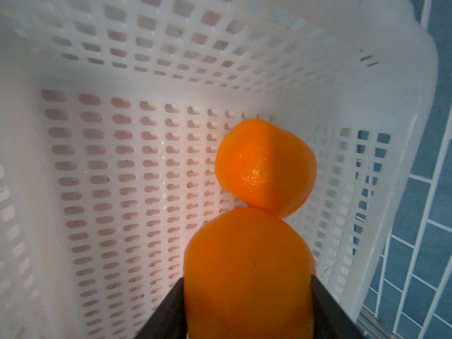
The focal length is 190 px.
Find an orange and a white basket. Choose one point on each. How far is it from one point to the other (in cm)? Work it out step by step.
Orange: at (265, 161), depth ~ 12.4 cm
White basket: at (133, 145), depth ~ 14.3 cm
Gap across the image ~ 9.8 cm
Depth gap = 14.3 - 12.4 = 1.9 cm
Straight-line distance = sqrt(gap across the image**2 + depth gap**2) = sqrt(9.8**2 + 1.9**2) = 10.0 cm
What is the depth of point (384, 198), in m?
0.150
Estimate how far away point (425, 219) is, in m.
0.282
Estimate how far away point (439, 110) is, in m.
0.227
